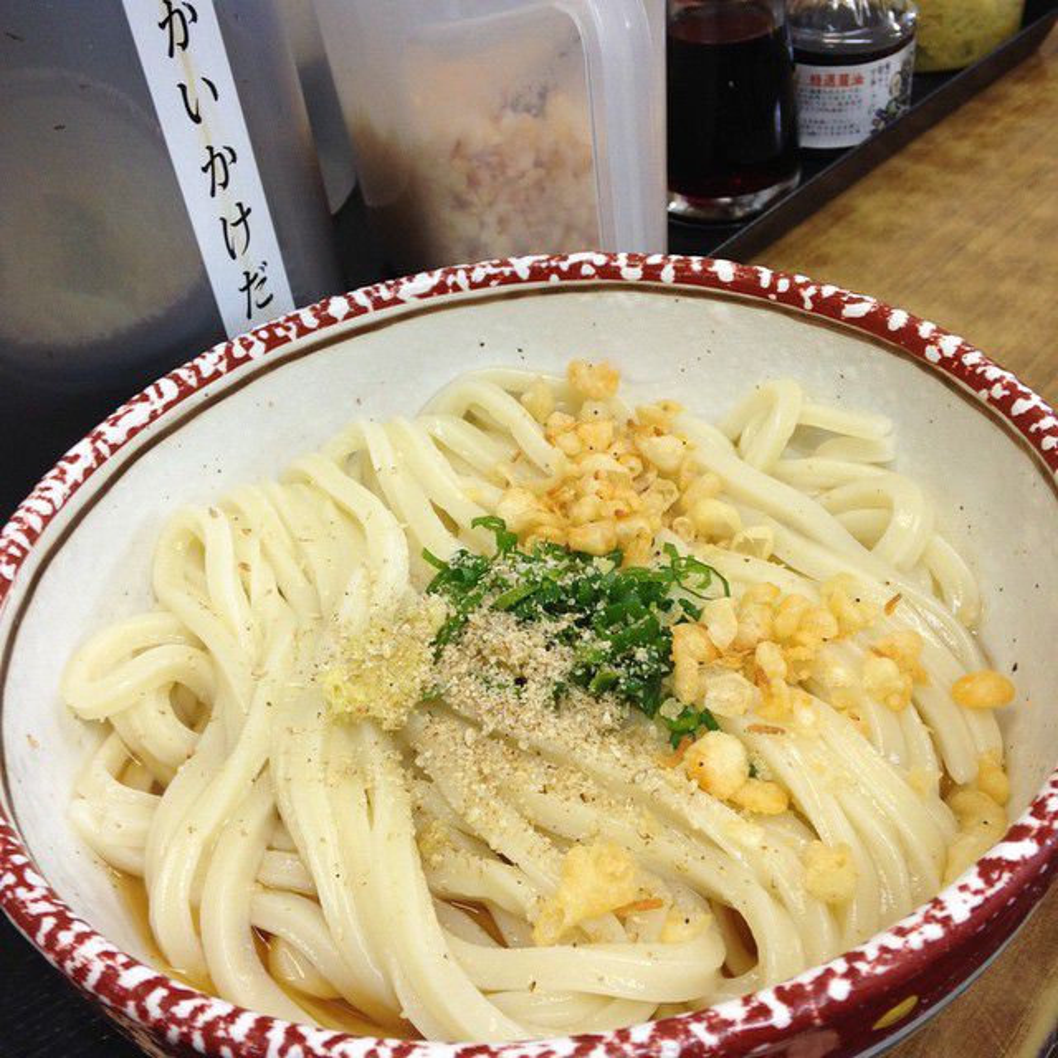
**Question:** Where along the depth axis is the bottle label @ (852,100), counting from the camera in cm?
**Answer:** approx. 79 centimeters

